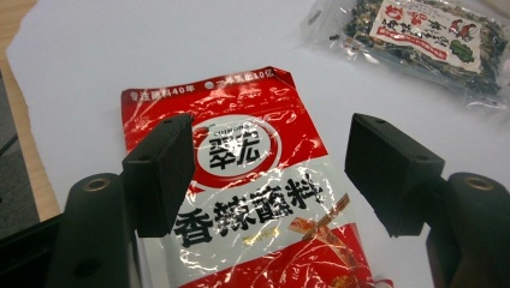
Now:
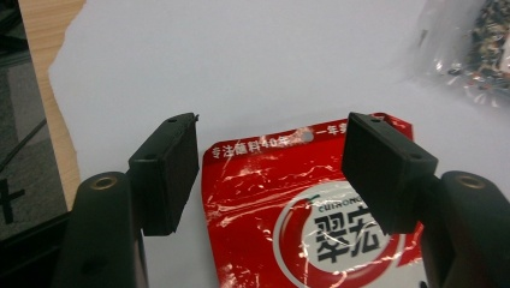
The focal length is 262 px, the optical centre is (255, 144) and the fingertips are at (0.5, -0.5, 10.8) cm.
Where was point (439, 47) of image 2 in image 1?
[326, 21]
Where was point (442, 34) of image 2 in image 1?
[329, 12]
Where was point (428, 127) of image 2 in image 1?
[313, 79]
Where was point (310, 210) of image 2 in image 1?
[206, 134]
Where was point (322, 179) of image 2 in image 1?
[218, 114]
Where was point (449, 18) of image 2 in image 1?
[336, 0]
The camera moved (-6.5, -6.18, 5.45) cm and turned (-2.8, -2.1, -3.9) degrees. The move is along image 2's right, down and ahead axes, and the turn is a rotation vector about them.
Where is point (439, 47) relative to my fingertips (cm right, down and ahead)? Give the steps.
In image 1: (326, 21)
Lens distortion: small
With the camera's turn undone = (326, 21) rotated by (2.8, 2.1, 3.9) degrees = (347, 9)
Parallax in x = 347 − 439 = -92 px
Pixels from centre = 347 − 255 = 92 px
Depth = (focal length × move right − pixels from centre × move ahead) / parallax = (262 × (-6.5) − 92 × 5.45) / (-92) = (-1703 − 501.4) / (-92) = -2204.4 / (-92) = 24.0 cm
Right of the camera ≈ 17.1 cm
Down from the camera ≈ -9.0 cm
Offset = (right, down, depth) − fingertips = (17.1, -9.0, 24.0) − (0.5, -0.5, 10.8) = (16.6, -8.5, 13.2) cm
Between the fingers? no
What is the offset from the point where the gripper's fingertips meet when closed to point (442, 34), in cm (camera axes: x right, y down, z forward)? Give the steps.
In image 1: (329, 12)
Lens distortion: small
With the camera's turn undone = (329, 12) rotated by (2.8, 2.1, 3.9) degrees = (351, 0)
Parallax in x = 351 − 442 = -91 px
Pixels from centre = 351 − 255 = 96 px
Depth = (focal length × move right − pixels from centre × move ahead) / parallax = (262 × (-6.5) − 96 × 5.45) / (-91) = (-1703 − 523.2) / (-91) = -2226.2 / (-91) = 24.5 cm
Right of the camera ≈ 17.7 cm
Down from the camera ≈ -10.4 cm
Offset = (right, down, depth) − fingertips = (17.7, -10.4, 24.5) − (0.5, -0.5, 10.8) = (17.2, -9.9, 13.7) cm
Between the fingers? no
